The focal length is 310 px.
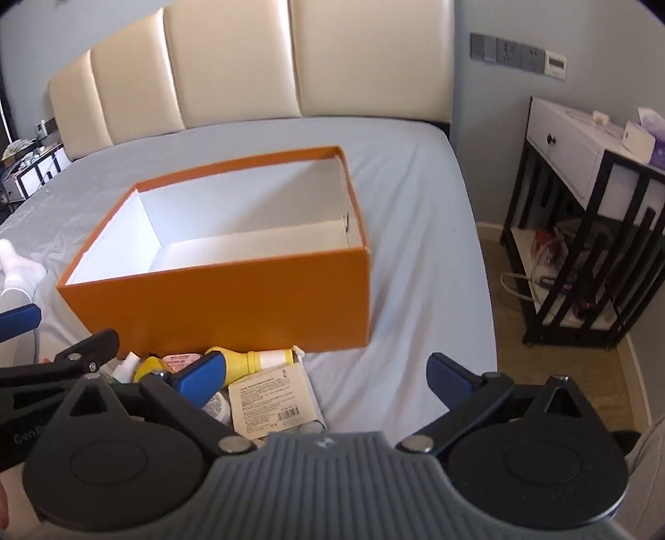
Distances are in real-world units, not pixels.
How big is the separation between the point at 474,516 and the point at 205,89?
115.7 cm

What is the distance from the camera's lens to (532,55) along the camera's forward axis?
1.985ft

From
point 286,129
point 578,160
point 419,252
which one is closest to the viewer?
point 419,252

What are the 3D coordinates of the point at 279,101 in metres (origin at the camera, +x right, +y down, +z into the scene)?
(-0.146, -0.552, 0.858)

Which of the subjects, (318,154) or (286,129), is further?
(286,129)

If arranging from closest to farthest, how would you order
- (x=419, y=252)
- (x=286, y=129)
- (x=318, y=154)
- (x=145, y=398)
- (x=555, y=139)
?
(x=145, y=398) < (x=318, y=154) < (x=419, y=252) < (x=555, y=139) < (x=286, y=129)

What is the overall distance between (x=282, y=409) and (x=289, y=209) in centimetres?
27.0

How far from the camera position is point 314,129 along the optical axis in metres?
0.89

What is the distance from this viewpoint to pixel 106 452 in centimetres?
4.4

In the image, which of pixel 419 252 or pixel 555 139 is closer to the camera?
pixel 419 252

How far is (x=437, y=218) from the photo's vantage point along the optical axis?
1.663ft

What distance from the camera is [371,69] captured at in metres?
0.74

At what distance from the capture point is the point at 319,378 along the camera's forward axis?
0.935ft

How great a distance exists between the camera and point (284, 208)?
0.42m

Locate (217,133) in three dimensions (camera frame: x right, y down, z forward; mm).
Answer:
(-379, -503, 960)

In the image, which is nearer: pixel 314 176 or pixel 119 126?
pixel 314 176

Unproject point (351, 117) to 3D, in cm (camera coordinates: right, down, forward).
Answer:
(7.6, -48.2, 85.1)

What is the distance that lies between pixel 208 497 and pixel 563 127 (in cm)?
97.8

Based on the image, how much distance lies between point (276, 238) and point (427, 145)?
1.925 feet

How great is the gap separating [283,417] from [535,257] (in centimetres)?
101.4

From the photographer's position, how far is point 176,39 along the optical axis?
74.5cm

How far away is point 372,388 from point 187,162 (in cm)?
78.3

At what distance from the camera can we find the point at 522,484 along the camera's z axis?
3.9 cm
